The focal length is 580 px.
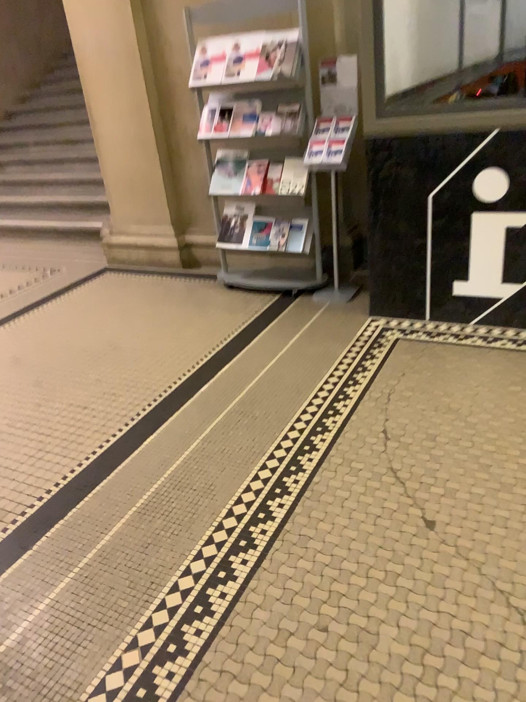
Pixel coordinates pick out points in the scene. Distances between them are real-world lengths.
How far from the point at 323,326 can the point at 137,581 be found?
5.73 ft

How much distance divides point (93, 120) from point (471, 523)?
3684 millimetres

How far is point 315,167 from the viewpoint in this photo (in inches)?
123

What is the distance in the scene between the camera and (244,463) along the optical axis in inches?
82.4

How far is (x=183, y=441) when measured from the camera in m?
2.26

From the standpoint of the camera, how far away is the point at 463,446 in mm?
2023

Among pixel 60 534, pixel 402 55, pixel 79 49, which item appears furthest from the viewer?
pixel 79 49

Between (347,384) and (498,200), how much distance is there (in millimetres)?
1072

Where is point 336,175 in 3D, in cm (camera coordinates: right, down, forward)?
(45, -101, 349)

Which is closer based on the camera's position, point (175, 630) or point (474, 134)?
point (175, 630)

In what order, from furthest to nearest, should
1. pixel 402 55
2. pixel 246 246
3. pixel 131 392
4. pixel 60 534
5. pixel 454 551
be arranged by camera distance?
pixel 246 246 → pixel 402 55 → pixel 131 392 → pixel 60 534 → pixel 454 551

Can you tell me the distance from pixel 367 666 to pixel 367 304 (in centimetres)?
210

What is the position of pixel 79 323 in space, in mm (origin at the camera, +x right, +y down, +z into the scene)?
(-1090, -118, 3465)

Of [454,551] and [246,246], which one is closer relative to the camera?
[454,551]

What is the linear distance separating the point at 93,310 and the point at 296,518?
2.32 metres

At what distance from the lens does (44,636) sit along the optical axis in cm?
152

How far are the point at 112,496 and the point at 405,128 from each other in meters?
1.98

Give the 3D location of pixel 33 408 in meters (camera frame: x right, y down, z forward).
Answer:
(-1.03, 0.29, 2.61)

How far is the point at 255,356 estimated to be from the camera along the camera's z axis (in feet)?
9.30

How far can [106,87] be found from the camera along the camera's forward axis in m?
3.94

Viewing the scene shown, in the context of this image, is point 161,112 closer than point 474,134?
No

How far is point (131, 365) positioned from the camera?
2.89 metres

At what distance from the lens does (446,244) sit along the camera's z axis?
9.12ft
